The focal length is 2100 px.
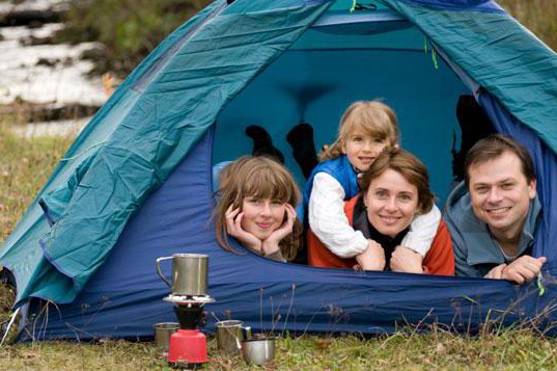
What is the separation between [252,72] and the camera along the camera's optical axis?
25.4ft

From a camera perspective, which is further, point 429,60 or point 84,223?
point 429,60

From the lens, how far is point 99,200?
7514mm

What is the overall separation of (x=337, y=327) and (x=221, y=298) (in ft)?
1.43

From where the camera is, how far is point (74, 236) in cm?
744

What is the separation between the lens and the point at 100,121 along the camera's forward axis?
10658 mm

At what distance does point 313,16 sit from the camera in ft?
25.6

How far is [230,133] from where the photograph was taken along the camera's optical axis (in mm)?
10750

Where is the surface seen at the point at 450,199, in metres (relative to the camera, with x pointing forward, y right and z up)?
(8.45, 0.69, -0.05)

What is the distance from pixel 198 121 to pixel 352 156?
1056 mm

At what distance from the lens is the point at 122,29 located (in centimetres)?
3033

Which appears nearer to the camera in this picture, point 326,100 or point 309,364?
point 309,364

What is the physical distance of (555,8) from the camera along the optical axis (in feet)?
51.0

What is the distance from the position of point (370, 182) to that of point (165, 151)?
81 cm

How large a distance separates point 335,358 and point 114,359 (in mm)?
751

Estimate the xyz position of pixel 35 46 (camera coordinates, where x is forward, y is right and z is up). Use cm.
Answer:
(3166, -365, 209)

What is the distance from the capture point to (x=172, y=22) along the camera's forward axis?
29.1 m

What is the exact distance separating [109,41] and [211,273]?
77.5 ft

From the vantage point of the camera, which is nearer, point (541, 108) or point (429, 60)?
point (541, 108)

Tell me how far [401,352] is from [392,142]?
1.62 meters

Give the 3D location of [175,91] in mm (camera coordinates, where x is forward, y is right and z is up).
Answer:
(7723, -377, 343)
